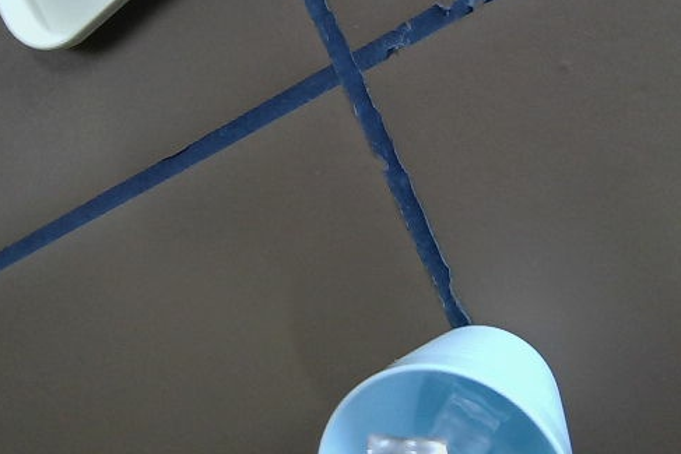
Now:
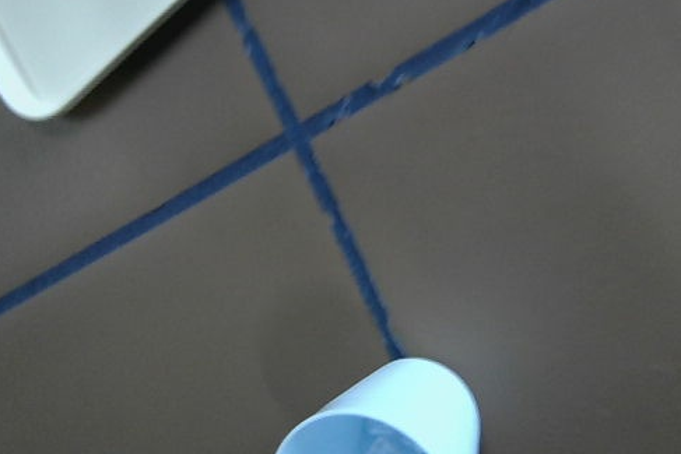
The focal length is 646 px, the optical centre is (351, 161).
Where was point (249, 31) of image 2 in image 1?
out of view
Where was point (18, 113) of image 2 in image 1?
[25, 43]
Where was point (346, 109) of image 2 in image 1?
[406, 37]
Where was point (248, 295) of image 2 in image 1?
[282, 253]
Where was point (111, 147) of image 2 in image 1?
[129, 84]
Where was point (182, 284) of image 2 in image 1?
[205, 240]
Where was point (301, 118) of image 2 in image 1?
[353, 47]
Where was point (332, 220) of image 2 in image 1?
[386, 164]
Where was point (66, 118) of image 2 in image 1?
[78, 51]
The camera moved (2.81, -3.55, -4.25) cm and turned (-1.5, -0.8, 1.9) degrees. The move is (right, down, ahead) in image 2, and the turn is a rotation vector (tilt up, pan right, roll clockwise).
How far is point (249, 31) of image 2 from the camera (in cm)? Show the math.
Match in image 1: out of view, so can't triangulate
Depth by eye ≈ 32.9 cm
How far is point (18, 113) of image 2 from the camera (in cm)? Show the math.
Match in image 1: (25, 43)
Lens distortion: small
Without the rotation = (25, 43) rotated by (1.5, 0.8, -1.9) degrees = (31, 37)
Disparity in y = 37 - 113 = -76 px
Pixels from centre = 37 - 161 = -124 px
Depth = (focal length × move down - pixels from centre × move ahead) / disparity = (646 × (-3.55) - (-124) × (-4.25)) / (-76) = (-2293.3 - 527) / (-76) = -2820.3 / (-76) = 37.1 cm
